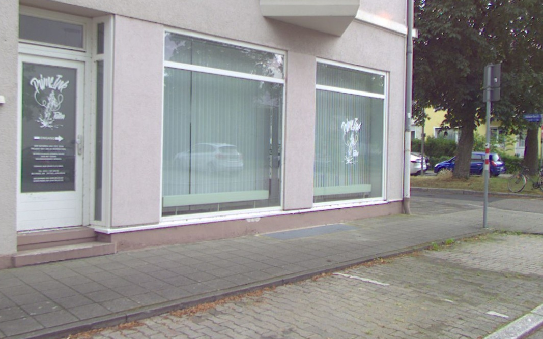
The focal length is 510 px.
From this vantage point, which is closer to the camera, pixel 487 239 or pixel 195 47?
pixel 195 47

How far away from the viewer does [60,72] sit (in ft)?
19.9

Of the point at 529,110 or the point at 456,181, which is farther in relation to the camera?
the point at 456,181

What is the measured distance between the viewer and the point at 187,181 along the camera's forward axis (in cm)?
759

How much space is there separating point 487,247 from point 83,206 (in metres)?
5.99

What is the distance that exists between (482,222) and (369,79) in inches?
140

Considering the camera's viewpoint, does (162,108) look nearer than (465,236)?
Yes

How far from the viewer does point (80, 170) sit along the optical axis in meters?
6.31

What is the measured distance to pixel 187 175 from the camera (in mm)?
7574

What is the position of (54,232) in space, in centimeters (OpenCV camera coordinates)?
(-265, 74, 591)

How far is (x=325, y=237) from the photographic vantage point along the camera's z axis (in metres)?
8.11

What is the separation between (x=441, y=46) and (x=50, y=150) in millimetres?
16094

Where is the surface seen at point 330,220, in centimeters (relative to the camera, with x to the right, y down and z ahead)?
(106, 91, 963)

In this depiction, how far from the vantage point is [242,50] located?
8.37m

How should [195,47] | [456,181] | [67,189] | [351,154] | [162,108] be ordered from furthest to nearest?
[456,181] → [351,154] → [195,47] → [162,108] → [67,189]

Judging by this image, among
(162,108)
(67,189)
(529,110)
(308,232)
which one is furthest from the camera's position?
(529,110)

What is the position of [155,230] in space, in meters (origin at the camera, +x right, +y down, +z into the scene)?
(-1.58, 0.81, 6.74)

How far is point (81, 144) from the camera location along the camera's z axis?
247 inches

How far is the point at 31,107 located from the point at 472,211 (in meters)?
10.2

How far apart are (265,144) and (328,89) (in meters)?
1.70

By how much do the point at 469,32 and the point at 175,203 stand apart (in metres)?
14.9

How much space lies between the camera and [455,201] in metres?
15.5

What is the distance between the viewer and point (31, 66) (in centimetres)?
580
